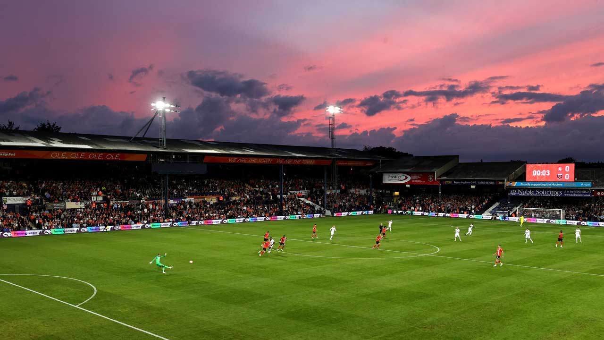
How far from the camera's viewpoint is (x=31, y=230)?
154 ft

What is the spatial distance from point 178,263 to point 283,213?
130 feet

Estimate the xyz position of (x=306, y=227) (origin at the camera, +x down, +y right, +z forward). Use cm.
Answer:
(676, 52, 5541)

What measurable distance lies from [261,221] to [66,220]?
938 inches

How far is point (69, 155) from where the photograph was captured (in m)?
55.1

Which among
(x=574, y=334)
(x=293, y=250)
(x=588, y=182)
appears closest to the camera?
(x=574, y=334)

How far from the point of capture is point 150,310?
65.0 ft

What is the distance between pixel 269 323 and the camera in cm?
1800

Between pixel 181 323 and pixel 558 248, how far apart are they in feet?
106

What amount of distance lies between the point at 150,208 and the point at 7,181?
1624 centimetres

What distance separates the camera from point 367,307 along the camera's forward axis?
20266 millimetres

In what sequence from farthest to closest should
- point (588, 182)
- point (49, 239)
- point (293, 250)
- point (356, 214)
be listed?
point (356, 214), point (588, 182), point (49, 239), point (293, 250)

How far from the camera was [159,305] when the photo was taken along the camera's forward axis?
20469 millimetres

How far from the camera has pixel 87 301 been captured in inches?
838

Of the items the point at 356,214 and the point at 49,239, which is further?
the point at 356,214

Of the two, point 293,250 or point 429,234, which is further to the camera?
point 429,234

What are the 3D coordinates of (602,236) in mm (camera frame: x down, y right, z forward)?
(6512, 29340, 46188)

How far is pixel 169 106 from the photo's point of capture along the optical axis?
60.4 meters

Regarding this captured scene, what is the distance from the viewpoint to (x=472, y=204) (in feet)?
242

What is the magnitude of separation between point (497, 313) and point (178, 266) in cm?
1899

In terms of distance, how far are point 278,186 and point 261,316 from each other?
59699mm

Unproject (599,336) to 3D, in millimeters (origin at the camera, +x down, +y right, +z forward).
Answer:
(5828, 10425, 16594)

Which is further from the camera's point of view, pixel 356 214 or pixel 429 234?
pixel 356 214
